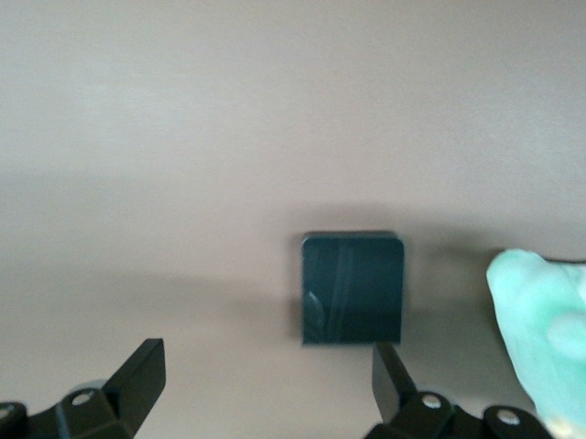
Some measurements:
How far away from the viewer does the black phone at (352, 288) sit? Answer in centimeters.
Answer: 25.4 centimeters
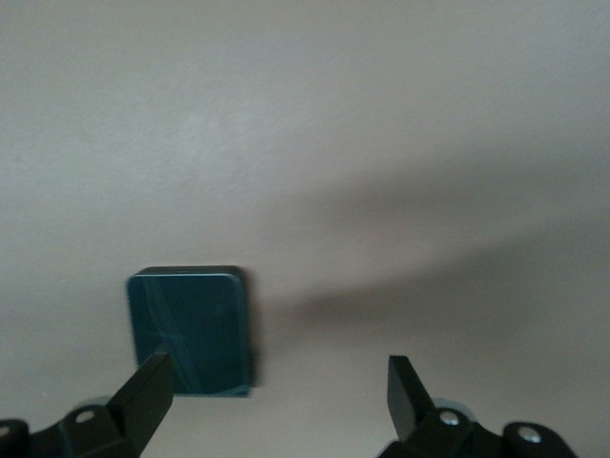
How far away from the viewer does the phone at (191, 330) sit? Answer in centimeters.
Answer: 23.0 centimeters
